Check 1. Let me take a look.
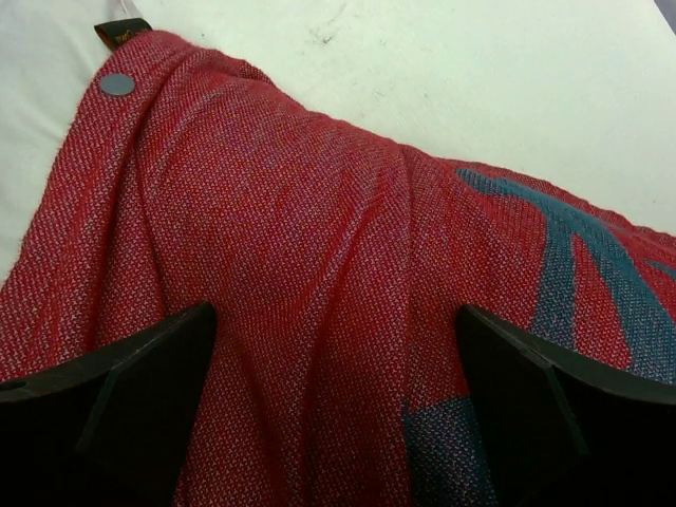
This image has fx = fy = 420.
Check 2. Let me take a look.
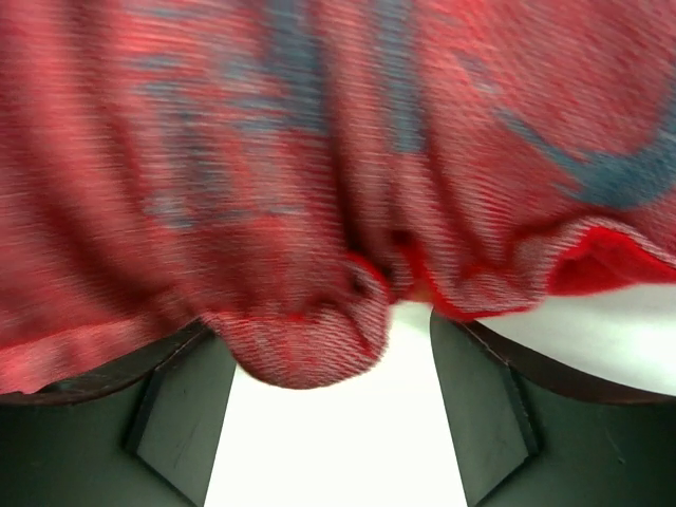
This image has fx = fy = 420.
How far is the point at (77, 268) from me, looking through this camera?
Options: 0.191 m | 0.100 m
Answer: 0.100 m
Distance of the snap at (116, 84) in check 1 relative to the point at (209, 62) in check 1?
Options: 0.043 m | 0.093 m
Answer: 0.043 m
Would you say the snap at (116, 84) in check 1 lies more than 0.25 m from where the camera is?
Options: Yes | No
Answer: No
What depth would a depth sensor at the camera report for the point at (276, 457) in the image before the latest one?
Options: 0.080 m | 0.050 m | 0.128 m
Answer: 0.128 m
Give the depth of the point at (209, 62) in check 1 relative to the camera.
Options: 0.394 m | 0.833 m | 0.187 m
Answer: 0.187 m
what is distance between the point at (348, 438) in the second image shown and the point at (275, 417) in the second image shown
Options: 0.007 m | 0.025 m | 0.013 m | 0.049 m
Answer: 0.049 m
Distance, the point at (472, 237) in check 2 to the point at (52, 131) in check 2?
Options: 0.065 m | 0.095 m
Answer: 0.095 m
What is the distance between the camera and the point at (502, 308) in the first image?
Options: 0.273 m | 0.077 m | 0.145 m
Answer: 0.145 m
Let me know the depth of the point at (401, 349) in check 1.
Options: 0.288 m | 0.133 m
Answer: 0.133 m
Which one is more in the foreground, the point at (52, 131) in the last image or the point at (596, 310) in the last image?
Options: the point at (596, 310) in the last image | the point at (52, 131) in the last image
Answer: the point at (52, 131) in the last image
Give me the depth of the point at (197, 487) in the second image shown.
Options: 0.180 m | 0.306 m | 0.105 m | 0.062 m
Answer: 0.105 m
